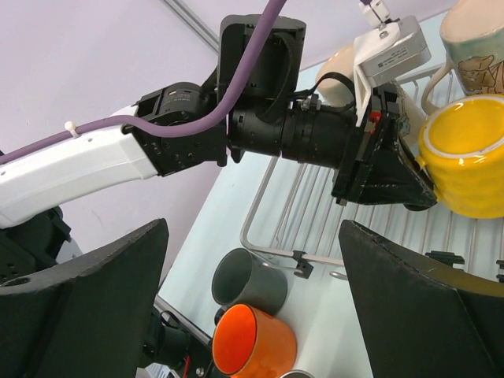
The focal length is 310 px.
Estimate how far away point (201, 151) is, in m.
0.265
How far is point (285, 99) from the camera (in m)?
0.257
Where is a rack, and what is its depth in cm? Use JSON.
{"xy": [294, 216], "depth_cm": 56.6}
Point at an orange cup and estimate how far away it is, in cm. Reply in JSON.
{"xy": [254, 344], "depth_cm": 36.8}
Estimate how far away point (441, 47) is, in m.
0.514
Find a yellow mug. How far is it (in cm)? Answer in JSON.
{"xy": [461, 138], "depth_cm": 26.1}
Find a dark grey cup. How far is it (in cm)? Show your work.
Location: (233, 289)
Endpoints: (216, 268), (283, 302)
Apparent size = √((283 − 216)² + (302 − 268)²) = 75 px
Real size ≈ 11.9 cm
Depth = focal length × real size / apparent size = 310 × 11.9 / 75 = 49.2 cm
